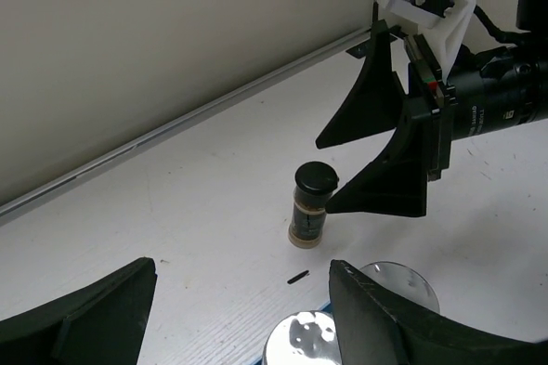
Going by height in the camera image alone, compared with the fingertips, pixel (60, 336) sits lower.
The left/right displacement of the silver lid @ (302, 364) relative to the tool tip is 3 cm right.
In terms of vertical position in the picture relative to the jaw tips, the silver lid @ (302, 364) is further down.
